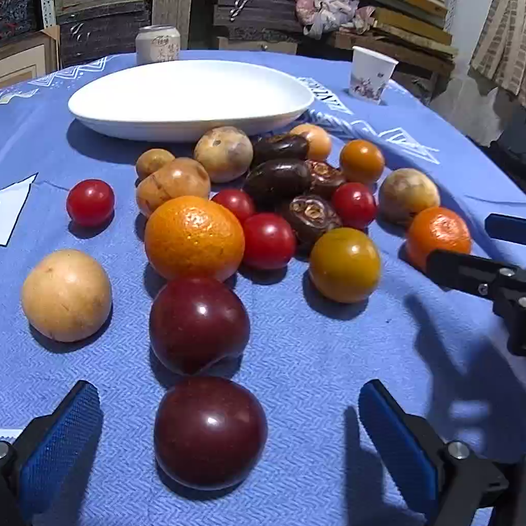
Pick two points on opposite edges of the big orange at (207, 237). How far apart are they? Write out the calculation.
True size ≈ 4.6 cm
Edge pixels: (144, 236), (244, 239)
Size in the image = √((244 − 144)² + (239 − 236)²) = 100 px
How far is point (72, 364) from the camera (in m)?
0.131
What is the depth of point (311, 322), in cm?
15.2
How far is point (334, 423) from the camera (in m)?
0.121
